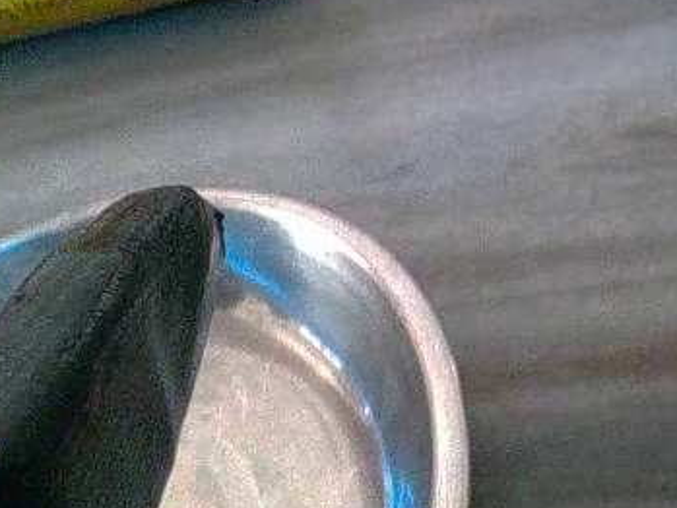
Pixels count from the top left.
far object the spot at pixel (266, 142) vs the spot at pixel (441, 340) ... the spot at pixel (266, 142)
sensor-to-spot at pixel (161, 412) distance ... 3 in
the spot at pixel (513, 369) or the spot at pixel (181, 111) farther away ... the spot at pixel (181, 111)
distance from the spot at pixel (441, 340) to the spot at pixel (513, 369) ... 1 in
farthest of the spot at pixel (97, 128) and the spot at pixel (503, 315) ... the spot at pixel (97, 128)
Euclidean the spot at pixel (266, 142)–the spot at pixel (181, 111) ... 2 in
